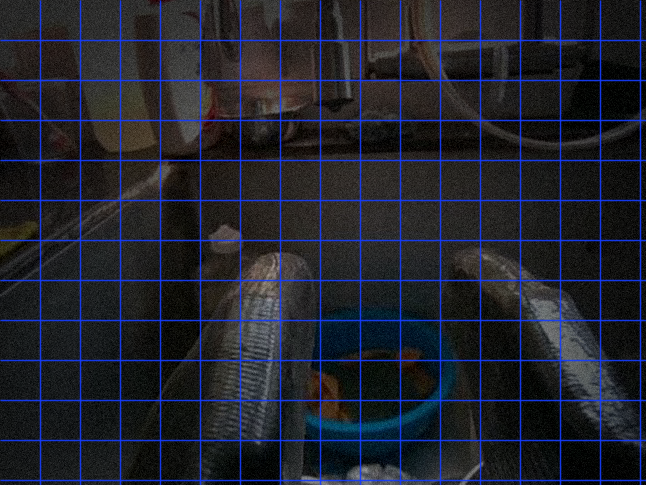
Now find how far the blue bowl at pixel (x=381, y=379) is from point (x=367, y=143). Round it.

22 cm.

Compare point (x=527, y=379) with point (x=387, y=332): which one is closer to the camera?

Point (x=527, y=379).

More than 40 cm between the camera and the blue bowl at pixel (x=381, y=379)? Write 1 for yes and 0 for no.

1

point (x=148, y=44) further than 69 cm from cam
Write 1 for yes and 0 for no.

0

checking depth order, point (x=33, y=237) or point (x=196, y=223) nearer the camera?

Point (x=33, y=237).

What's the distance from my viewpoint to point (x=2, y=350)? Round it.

32 cm.

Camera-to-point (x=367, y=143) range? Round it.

51 cm.

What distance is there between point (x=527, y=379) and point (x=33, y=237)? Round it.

38 cm.

